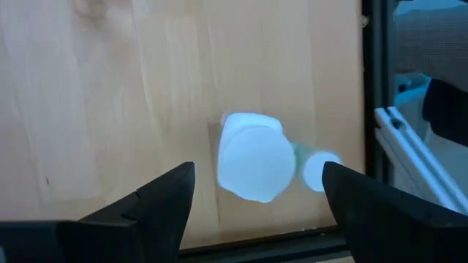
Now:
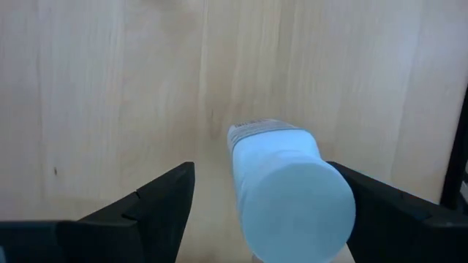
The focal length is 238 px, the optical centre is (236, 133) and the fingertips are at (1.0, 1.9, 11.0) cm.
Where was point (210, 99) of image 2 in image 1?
[156, 104]
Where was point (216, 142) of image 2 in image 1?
[170, 136]
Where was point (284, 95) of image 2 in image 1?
[214, 91]
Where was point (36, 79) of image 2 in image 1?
[17, 111]
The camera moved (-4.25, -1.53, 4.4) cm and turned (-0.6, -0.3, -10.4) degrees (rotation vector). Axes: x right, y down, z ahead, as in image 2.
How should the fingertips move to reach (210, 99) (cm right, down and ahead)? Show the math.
In image 1: (156, 104)
Lens distortion: small
Corrected for the turn = (156, 104) rotated by (0.6, 0.3, 10.4) degrees = (164, 88)
Parallax in x = 164 - 210 = -46 px
Pixels from centre = 164 - 236 = -72 px
Depth = (focal length · move right - pixels from centre · move ahead) / parallax = (238 · (-4.25) - (-72) · 4.4) / (-46) = (-1011.5 - (-316.8)) / (-46) = -694.7 / (-46) = 15.1 cm
Right of the camera = (x - centre x) · depth / focal length = (210 - 236) · 15.1 / 238 = -1.6 cm
Down from the camera = (y - centre y) · depth / focal length = (99 - 133) · 15.1 / 238 = -2.2 cm
From the fingertips = (right, down, depth) - fingertips = (-1.6, -2.2, 15.1) - (1.0, 1.9, 11.0) = (-2.6, -4.1, 4.1) cm
If I closed now, would that point be between the fingertips? no
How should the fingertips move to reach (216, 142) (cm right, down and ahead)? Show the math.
In image 1: (170, 136)
Lens distortion: small
Corrected for the turn = (170, 136) rotated by (0.6, 0.3, 10.4) degrees = (172, 122)
Parallax in x = 172 - 216 = -44 px
Pixels from centre = 172 - 236 = -64 px
Depth = (focal length · move right - pixels from centre · move ahead) / parallax = (238 · (-4.25) - (-64) · 4.4) / (-44) = (-1011.5 - (-281.6)) / (-44) = -729.9 / (-44) = 16.6 cm
Right of the camera = (x - centre x) · depth / focal length = (216 - 236) · 16.6 / 238 = -1.4 cm
Down from the camera = (y - centre y) · depth / focal length = (142 - 133) · 16.6 / 238 = 0.6 cm
From the fingertips = (right, down, depth) - fingertips = (-1.4, 0.6, 16.6) - (1.0, 1.9, 11.0) = (-2.4, -1.3, 5.6) cm
If I closed now, would that point be between the fingertips? no
